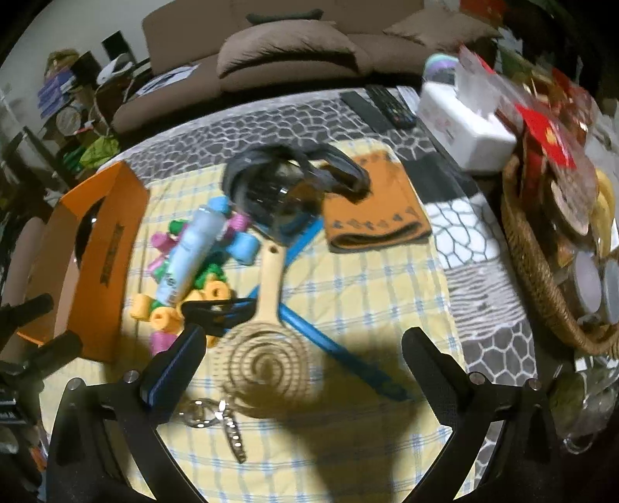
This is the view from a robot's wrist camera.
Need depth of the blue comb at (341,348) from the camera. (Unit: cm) 21.2 centimeters
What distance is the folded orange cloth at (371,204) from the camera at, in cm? 25.8 centimeters
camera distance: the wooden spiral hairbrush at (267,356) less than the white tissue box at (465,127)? yes
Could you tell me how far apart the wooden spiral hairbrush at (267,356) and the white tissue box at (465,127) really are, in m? 0.378 meters
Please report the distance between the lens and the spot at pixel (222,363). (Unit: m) 0.195 meters
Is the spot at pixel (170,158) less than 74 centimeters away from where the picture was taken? yes
